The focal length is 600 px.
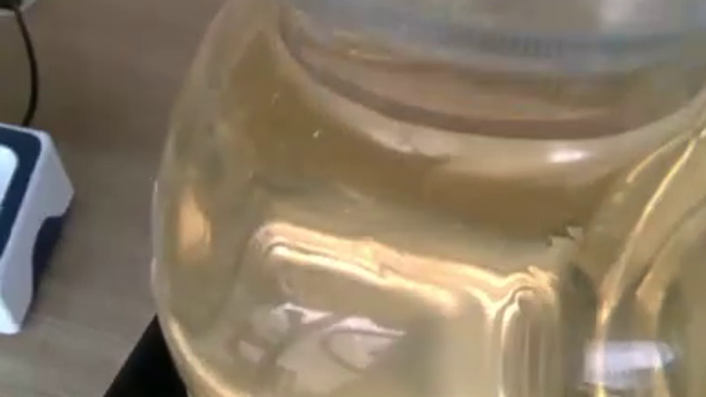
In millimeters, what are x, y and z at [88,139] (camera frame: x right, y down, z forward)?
(-203, -45, 464)

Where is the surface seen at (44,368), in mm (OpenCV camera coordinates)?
(-190, 105, 362)

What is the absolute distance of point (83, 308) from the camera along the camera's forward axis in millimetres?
388

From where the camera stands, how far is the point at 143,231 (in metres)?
0.430

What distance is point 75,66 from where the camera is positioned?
504 millimetres

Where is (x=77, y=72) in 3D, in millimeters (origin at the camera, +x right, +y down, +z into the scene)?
(-227, -104, 501)

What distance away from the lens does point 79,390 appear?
35.9cm

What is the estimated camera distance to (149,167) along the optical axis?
1.518 feet

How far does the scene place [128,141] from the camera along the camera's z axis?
1.549 feet

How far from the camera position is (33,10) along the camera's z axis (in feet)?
1.737

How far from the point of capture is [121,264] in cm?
41.2

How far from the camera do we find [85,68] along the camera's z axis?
0.505 m
